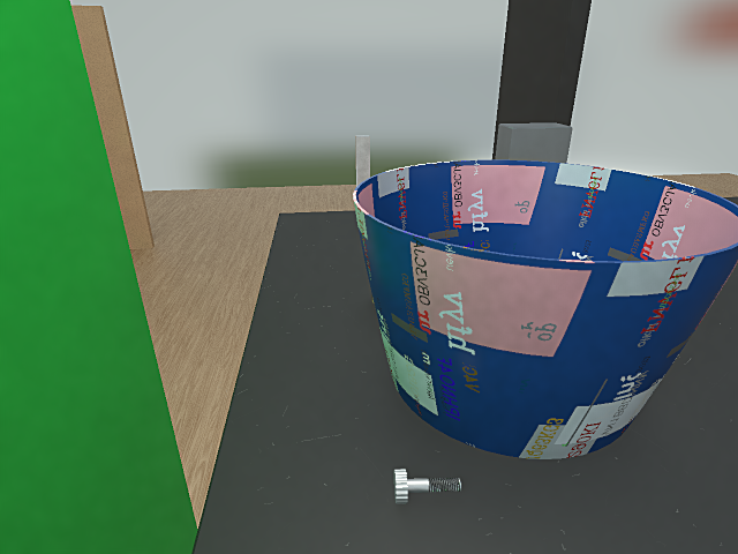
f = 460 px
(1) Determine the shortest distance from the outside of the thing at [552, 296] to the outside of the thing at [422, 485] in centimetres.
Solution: 4
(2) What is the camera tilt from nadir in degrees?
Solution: 65
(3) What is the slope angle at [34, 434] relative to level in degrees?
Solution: 90
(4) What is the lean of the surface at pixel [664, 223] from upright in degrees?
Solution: 10
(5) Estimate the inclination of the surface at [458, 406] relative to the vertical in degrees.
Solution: 12
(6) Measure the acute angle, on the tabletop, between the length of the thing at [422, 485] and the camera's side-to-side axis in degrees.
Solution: 1
